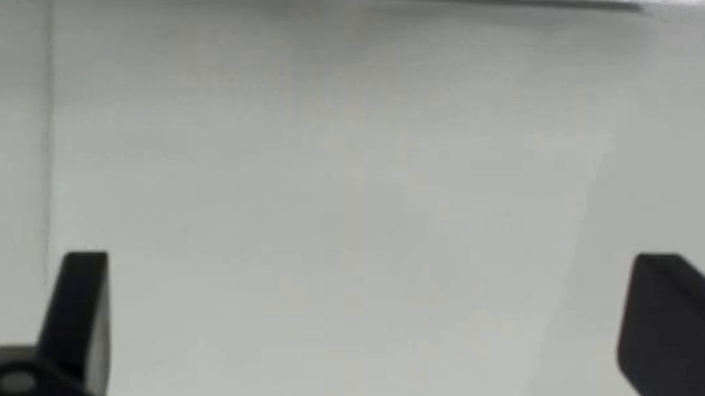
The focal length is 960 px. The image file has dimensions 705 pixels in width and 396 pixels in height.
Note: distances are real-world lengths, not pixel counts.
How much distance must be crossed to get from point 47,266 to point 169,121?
4.4cm

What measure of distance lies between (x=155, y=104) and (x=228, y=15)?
0.92 inches

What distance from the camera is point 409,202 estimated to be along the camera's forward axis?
0.715 ft

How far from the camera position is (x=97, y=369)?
0.135 meters

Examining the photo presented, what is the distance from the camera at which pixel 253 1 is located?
18.3cm

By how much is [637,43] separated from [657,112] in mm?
18

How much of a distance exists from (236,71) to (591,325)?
0.384 ft

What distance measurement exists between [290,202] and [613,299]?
0.292 ft

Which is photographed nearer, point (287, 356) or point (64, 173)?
point (64, 173)

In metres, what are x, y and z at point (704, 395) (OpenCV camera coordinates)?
(0.048, 0.028, 0.146)

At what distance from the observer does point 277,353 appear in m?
0.232

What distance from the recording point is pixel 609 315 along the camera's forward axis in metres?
0.252

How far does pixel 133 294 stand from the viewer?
0.696ft

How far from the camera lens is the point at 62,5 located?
0.172 m

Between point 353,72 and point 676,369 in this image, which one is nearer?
point 676,369

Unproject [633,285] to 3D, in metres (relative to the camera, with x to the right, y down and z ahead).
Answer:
(0.044, 0.014, 0.166)

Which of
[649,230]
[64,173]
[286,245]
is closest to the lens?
[64,173]

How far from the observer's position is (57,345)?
0.121 meters

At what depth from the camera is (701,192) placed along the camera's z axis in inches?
9.34

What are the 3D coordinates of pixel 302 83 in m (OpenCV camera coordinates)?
(-0.011, -0.023, 0.195)

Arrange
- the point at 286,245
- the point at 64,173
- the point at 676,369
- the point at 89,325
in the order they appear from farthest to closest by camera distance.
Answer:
the point at 286,245 → the point at 64,173 → the point at 676,369 → the point at 89,325

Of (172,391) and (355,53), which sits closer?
(355,53)
